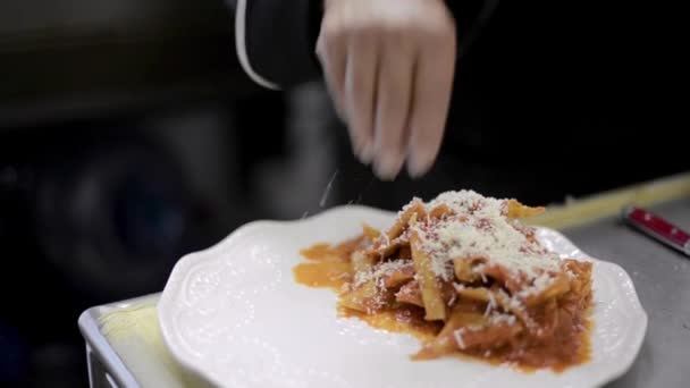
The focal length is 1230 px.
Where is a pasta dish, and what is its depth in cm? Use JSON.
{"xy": [462, 281], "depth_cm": 68.2}
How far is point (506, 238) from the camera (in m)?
0.70
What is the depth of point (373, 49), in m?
0.67
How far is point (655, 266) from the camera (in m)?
0.80
